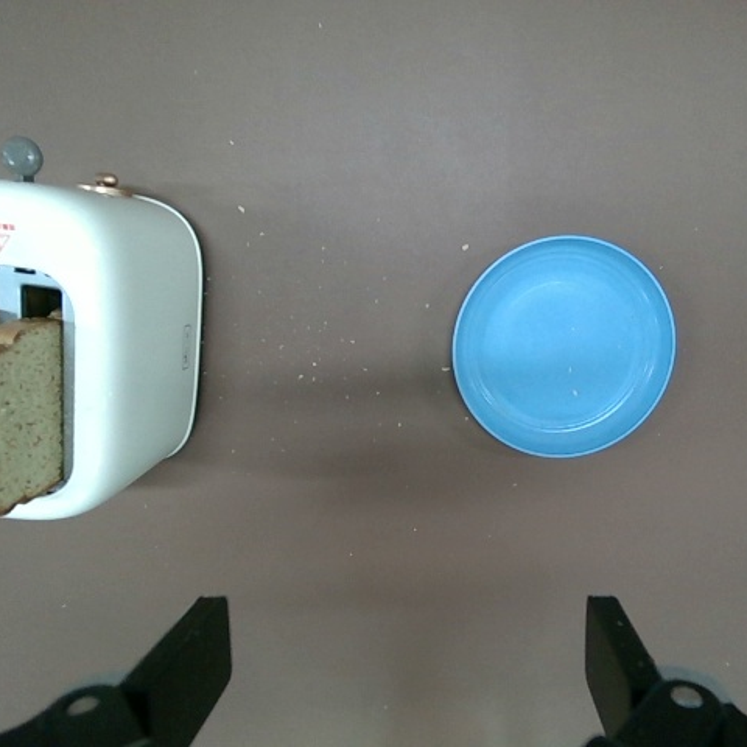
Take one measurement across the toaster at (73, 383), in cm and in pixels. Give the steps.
Actual size ≈ 21.8 cm
Edge pixels: (73, 187), (73, 514)
Apparent size = 514 − 187 = 327 px
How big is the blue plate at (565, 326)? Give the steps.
Actual size ≈ 20.0 cm
Edge pixels: (453, 347), (674, 347)
Apparent size = 674 − 453 = 221 px
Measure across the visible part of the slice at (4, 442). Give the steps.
Actual size ≈ 10.9 cm
Edge pixels: (4, 324), (4, 512)
Apparent size = 512 − 324 = 188 px
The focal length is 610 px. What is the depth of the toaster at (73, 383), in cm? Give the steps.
Depth = focal length × actual size ÷ apparent size = 610 × 21.8 ÷ 327 = 40.7 cm
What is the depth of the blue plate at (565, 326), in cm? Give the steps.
Depth = focal length × actual size ÷ apparent size = 610 × 20.0 ÷ 221 = 55.2 cm
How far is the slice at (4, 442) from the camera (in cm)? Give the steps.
Depth = focal length × actual size ÷ apparent size = 610 × 10.9 ÷ 188 = 35.4 cm
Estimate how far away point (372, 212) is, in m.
0.527
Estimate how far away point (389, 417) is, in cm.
56.7
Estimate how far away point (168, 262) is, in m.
0.458
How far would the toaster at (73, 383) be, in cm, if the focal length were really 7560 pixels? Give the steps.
Depth = focal length × actual size ÷ apparent size = 7560 × 21.8 ÷ 327 = 504.0 cm
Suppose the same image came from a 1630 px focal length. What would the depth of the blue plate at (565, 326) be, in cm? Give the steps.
Depth = focal length × actual size ÷ apparent size = 1630 × 20.0 ÷ 221 = 147.5 cm
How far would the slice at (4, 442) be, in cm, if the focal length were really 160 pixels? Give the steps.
Depth = focal length × actual size ÷ apparent size = 160 × 10.9 ÷ 188 = 9.3 cm
